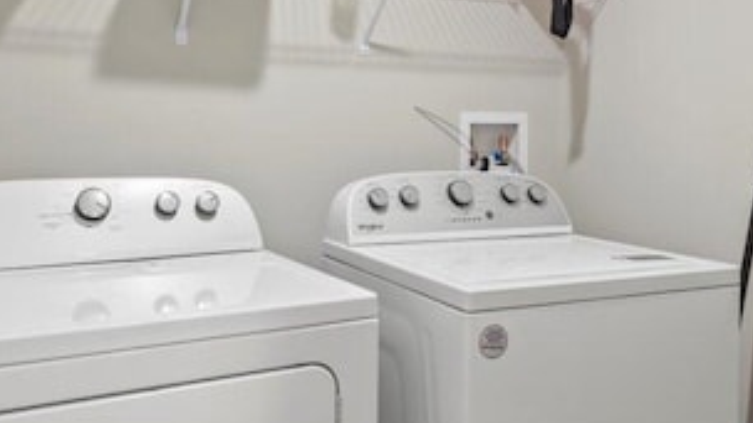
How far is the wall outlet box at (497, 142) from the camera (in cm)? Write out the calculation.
Endpoints: (458, 142), (527, 142)
Real size ≈ 21.9 cm
Size in the image = 527 − 458 = 69 px
Focal length ≈ 740 px
Depth = focal length × real size / size in the image = 740 × 21.9 / 69 = 234.9 cm
